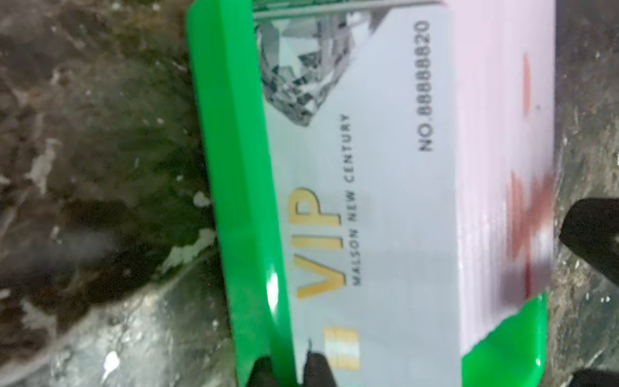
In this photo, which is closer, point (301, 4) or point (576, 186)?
point (301, 4)

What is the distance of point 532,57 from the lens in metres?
0.113

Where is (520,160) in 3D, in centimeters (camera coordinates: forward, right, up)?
(11.7, 5.1, 0.8)

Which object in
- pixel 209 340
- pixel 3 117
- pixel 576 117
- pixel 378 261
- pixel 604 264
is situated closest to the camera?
pixel 3 117

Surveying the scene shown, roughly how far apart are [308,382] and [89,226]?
56 mm

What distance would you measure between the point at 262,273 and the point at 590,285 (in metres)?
0.254

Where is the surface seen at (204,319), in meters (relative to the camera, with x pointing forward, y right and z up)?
(0.128, -0.028, -0.030)

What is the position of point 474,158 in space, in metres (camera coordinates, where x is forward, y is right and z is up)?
(0.103, 0.035, 0.008)

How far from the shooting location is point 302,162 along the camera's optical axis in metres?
0.101

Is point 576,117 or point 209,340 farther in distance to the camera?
point 576,117

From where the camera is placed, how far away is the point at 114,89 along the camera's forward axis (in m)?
0.098

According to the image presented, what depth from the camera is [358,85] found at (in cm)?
9.3

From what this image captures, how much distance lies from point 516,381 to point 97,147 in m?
0.137

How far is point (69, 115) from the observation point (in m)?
0.094

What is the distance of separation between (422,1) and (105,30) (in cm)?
6.6

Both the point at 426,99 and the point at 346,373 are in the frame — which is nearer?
the point at 426,99

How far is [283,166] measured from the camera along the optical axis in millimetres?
102

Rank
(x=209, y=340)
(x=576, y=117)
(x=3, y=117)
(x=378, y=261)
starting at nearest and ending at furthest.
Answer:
(x=3, y=117) → (x=378, y=261) → (x=209, y=340) → (x=576, y=117)

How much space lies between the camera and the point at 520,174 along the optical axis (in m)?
0.118

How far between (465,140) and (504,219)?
0.090ft

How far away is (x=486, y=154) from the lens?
10.6cm

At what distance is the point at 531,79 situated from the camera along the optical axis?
11.4 centimetres
